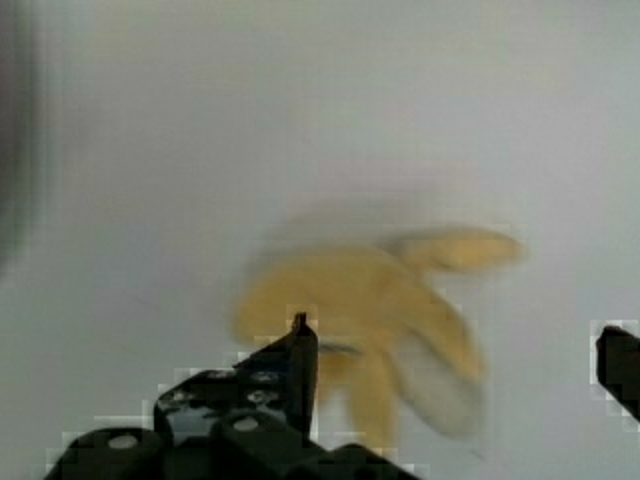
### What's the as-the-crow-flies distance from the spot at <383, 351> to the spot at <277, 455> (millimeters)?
172

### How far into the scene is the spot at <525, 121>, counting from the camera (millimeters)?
262

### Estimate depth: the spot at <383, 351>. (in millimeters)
262

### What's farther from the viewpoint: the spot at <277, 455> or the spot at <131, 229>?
spot at <131, 229>

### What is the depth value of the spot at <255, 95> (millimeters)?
277

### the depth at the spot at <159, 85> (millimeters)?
282

